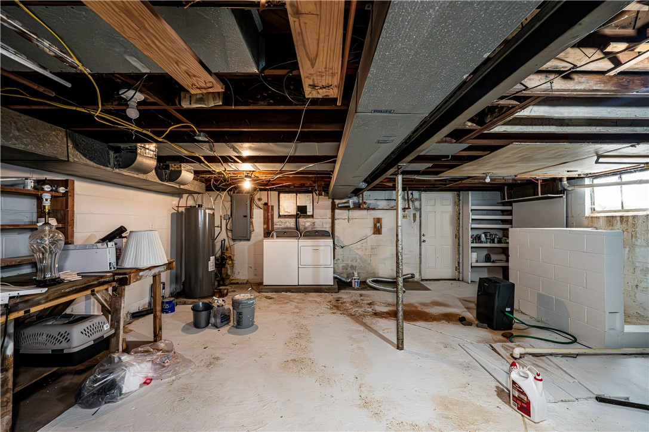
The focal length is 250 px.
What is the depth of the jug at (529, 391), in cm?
182.8
